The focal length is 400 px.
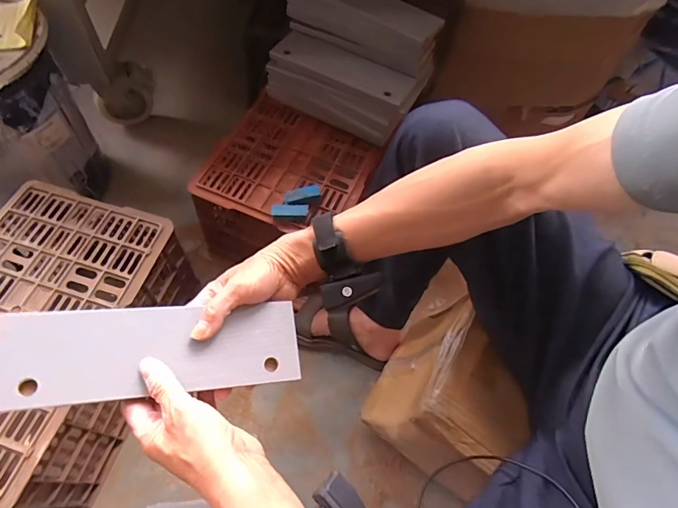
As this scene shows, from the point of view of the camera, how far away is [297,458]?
722 millimetres

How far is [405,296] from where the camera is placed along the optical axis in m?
0.656

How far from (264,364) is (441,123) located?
328 millimetres

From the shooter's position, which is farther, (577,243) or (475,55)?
(475,55)

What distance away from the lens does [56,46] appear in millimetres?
810

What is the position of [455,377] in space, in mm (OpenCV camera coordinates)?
(147, 159, 533)

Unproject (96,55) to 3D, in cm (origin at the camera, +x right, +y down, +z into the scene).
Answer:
(-53.3, -43.5, 84.2)

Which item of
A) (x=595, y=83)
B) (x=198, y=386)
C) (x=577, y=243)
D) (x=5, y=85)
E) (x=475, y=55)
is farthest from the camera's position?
(x=595, y=83)

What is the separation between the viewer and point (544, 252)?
1.564ft

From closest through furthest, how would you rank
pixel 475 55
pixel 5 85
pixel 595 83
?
pixel 5 85, pixel 475 55, pixel 595 83

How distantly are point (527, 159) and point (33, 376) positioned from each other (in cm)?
46.0

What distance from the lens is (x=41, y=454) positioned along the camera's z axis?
488 mm

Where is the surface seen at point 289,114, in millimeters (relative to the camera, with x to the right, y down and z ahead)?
(-104, -287, 827)

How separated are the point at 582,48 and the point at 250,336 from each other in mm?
872

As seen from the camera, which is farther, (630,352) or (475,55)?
(475,55)

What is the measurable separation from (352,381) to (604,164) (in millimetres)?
627

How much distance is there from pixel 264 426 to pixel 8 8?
2.871 ft

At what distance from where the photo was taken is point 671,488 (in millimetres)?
271

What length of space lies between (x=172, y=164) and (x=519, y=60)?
84.0 cm

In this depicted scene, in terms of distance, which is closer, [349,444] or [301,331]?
[349,444]

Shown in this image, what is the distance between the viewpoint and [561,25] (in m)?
0.810

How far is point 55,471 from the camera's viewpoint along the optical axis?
547 millimetres

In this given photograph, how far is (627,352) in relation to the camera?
39.4 cm
